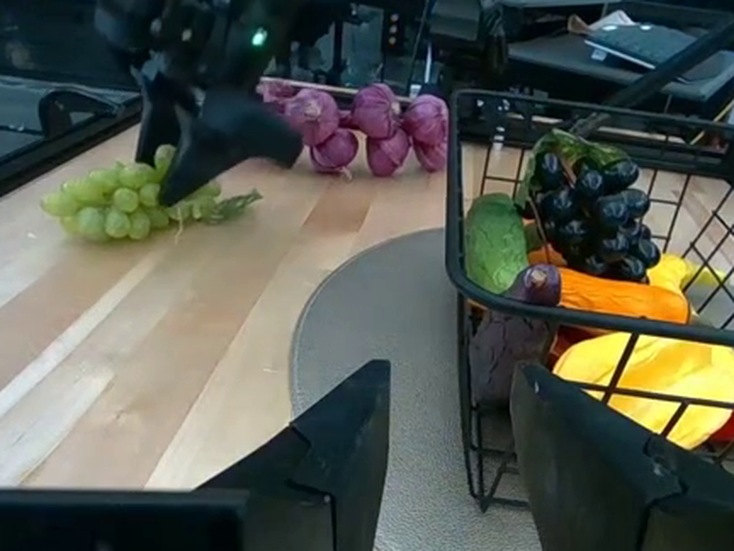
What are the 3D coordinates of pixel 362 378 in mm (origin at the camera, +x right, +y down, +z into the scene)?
(-1, 18, 94)

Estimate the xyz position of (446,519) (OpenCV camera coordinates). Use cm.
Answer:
(3.6, 11.1, 24.6)

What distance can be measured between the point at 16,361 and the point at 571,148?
0.356 m

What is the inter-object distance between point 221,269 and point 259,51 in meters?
0.154

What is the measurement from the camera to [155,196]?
1.373 feet

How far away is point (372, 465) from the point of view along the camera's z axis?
0.082 meters

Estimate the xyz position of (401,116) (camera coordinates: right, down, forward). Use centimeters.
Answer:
(3.4, -15.2, 52.8)

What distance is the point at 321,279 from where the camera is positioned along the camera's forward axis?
0.412 meters

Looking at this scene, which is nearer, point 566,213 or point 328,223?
point 566,213

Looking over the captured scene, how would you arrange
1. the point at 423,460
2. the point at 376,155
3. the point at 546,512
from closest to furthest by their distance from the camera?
the point at 546,512
the point at 423,460
the point at 376,155

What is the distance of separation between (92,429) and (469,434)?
0.189 metres

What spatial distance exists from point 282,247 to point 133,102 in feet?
1.139

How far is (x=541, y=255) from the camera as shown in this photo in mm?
351

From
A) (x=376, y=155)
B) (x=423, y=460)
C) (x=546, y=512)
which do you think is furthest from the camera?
(x=376, y=155)

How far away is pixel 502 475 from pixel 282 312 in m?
0.186

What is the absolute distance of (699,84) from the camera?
93.0 centimetres

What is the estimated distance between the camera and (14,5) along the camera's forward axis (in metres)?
2.658

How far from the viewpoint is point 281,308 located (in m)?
0.377

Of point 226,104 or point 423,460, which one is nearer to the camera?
point 423,460

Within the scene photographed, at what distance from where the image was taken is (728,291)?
0.419 m

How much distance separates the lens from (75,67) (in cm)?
275.6

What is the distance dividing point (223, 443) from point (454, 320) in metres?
0.173
